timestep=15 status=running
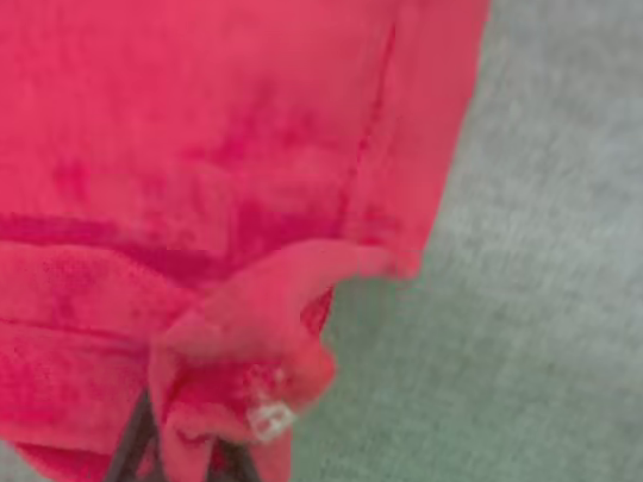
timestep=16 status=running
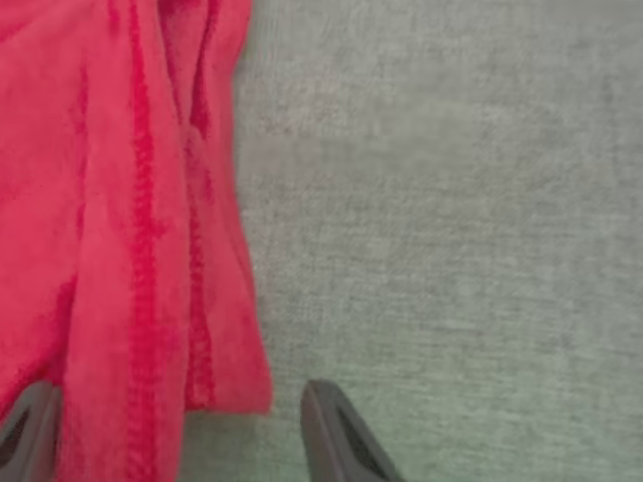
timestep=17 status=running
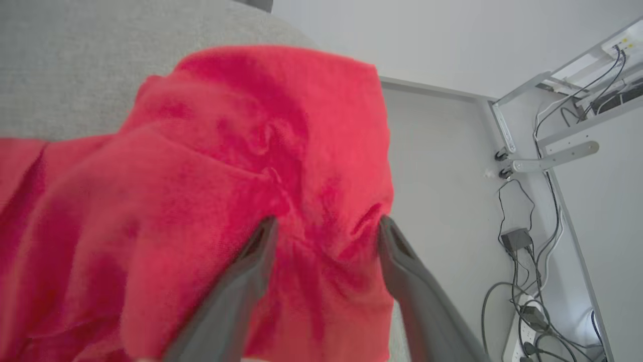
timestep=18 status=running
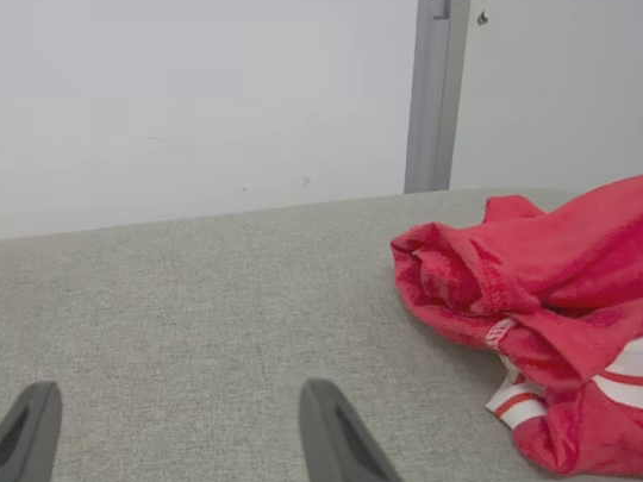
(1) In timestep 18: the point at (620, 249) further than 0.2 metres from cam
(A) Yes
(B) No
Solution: (A)
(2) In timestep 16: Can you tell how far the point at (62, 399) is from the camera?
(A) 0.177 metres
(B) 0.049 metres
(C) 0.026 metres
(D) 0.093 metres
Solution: (D)
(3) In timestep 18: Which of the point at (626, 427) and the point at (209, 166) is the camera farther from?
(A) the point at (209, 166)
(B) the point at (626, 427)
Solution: (A)
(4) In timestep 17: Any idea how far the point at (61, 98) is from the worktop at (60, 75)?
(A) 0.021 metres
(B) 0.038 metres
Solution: (A)
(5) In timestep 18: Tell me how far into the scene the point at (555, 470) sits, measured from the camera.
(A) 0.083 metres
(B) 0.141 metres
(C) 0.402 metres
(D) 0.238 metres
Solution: (D)
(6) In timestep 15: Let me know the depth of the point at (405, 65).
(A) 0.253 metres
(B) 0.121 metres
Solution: (B)
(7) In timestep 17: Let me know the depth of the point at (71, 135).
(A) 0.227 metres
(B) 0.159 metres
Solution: (B)
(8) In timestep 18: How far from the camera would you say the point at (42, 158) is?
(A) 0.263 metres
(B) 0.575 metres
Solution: (B)
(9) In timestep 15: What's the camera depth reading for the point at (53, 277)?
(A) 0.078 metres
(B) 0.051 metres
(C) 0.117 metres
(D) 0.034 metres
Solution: (C)
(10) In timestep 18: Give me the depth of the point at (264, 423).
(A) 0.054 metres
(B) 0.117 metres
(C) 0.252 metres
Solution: (C)
